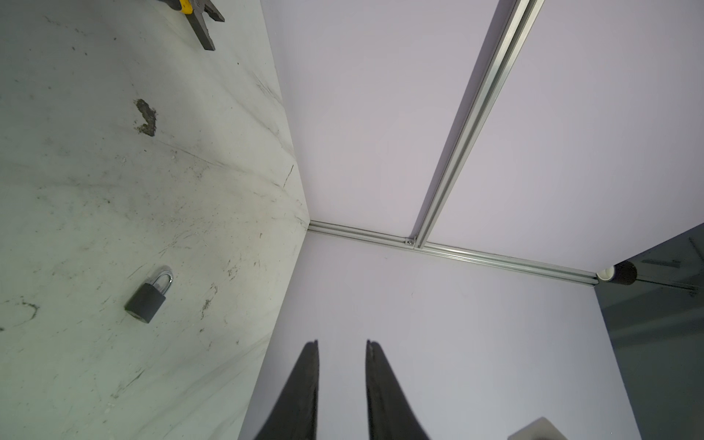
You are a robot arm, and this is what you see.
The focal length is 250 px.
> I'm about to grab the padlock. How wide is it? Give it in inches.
1.1 inches.
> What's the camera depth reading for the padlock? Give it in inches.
10.0 inches.
